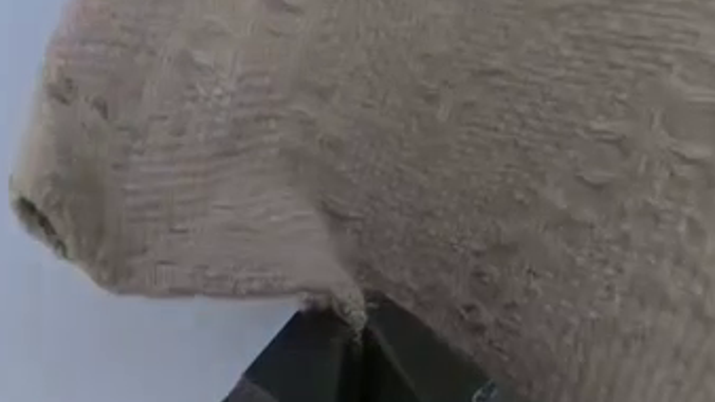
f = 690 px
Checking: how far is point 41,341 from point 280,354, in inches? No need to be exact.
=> 4
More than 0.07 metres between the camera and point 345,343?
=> yes
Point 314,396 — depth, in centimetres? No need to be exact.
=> 7
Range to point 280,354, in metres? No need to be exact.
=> 0.08
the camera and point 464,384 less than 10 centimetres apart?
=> yes
